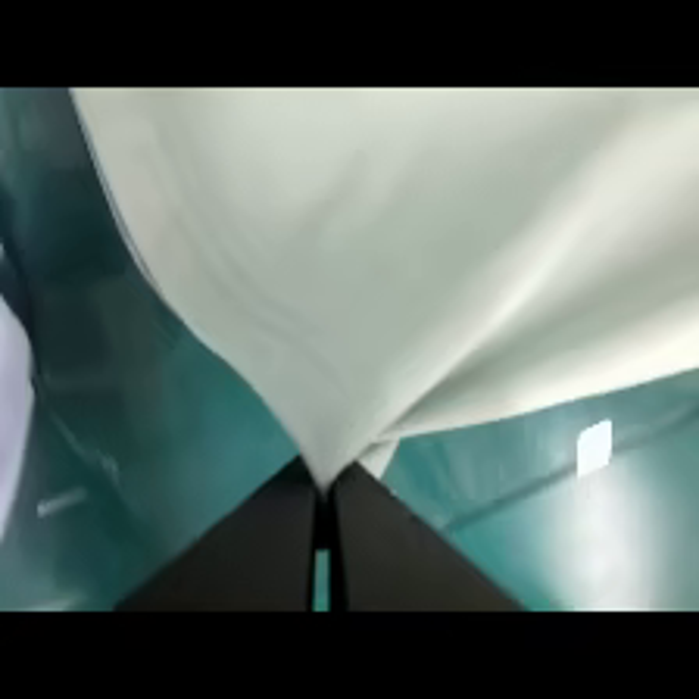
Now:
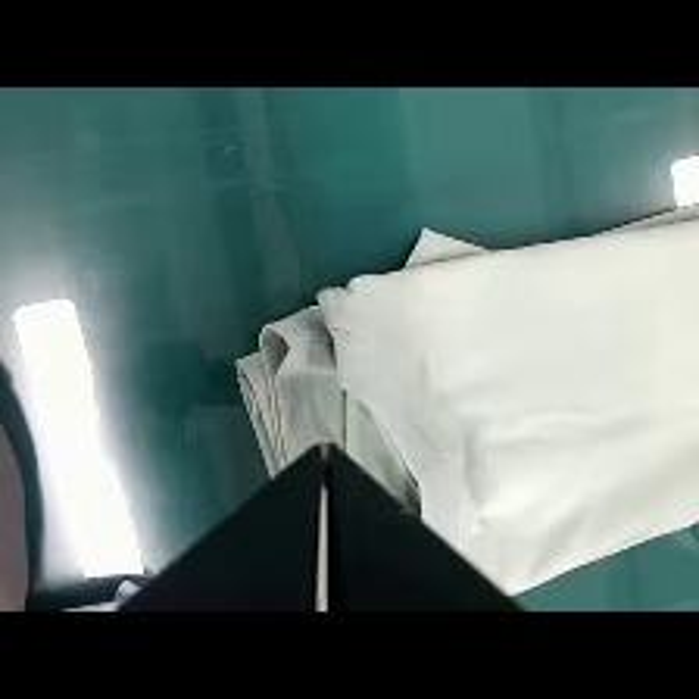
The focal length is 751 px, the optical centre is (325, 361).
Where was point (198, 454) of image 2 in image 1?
out of view
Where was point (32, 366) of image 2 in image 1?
out of view
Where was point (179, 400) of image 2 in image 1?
out of view
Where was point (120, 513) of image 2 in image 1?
out of view
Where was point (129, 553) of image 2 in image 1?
out of view
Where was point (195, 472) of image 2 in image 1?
out of view
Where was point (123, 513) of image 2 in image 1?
out of view
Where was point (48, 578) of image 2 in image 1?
out of view
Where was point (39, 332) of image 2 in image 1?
out of view
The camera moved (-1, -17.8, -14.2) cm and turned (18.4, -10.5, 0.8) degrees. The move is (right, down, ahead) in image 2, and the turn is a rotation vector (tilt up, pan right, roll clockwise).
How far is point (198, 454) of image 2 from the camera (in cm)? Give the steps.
Match in image 1: out of view, so can't triangulate
Estimated depth: about 40.0 cm
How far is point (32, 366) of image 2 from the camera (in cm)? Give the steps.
Match in image 1: out of view, so can't triangulate
Estimated depth: about 38.1 cm
